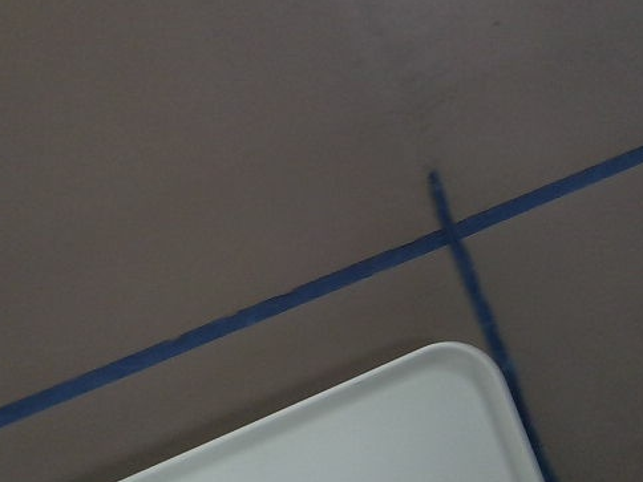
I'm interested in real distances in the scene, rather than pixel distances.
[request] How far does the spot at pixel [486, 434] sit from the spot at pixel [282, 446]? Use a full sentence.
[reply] The actual distance between the spot at pixel [282, 446] and the spot at pixel [486, 434] is close to 0.115 m.
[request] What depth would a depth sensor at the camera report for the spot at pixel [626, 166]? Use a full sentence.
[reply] From the look of it, the spot at pixel [626, 166] is 0.383 m from the camera.
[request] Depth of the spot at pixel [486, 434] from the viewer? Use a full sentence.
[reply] The spot at pixel [486, 434] has a depth from the camera of 0.341 m.
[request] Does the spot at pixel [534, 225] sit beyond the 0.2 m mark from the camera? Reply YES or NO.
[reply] YES.
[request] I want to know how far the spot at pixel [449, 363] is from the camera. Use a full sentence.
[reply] The spot at pixel [449, 363] appears at a camera distance of 0.344 m.
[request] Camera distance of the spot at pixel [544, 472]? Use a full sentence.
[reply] Looking through the camera, the spot at pixel [544, 472] is about 0.343 m away.
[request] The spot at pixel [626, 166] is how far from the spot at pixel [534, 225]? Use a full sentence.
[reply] Going straight from the spot at pixel [534, 225] to the spot at pixel [626, 166] covers 0.073 m.
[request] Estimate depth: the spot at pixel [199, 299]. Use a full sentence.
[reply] The spot at pixel [199, 299] is at a depth of 0.342 m.
